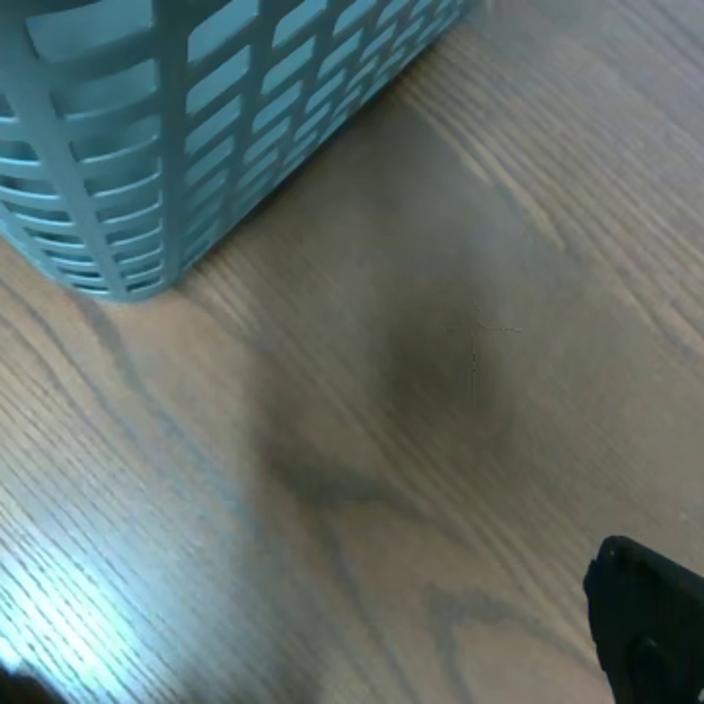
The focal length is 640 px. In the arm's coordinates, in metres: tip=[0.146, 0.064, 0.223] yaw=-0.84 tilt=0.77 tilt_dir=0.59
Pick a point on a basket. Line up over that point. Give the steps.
Basket: pixel (108, 118)
Going straight down, the gripper lands at: (210, 561)
Error right in the image ≈ -0.038 m
Error up in the image ≈ 0.113 m
Image right, in the arm's axes = (cos(yaw), sin(yaw)) = (cos(-0.84), sin(-0.84)) = (0.667, -0.745)
Image up, in the arm's axes = (-sin(yaw), cos(yaw)) = (0.745, 0.667)
Move = error right · image right + error up · image up = -0.038 · (0.667, -0.745) + 0.113 · (0.745, 0.667) = (0.059, 0.104) m
New position = tip + move = (0.146, 0.064) + (0.059, 0.104) = (0.205, 0.168) m
Length of the move = √(0.059² + 0.104²) = 0.120 m
Lined up before moving (within 0.02 m)? 0.120 ≥ 0.02, so no
